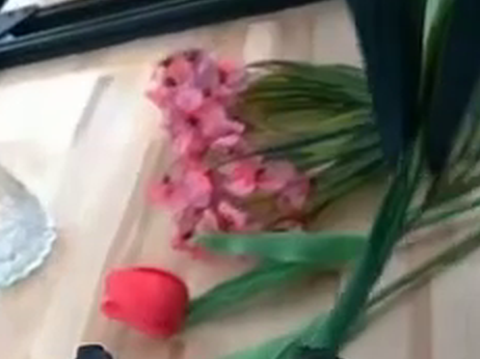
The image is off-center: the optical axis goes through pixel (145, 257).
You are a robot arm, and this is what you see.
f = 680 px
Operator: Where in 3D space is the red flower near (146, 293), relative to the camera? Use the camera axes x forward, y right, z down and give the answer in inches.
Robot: (13.8, 0.0, 0.7)
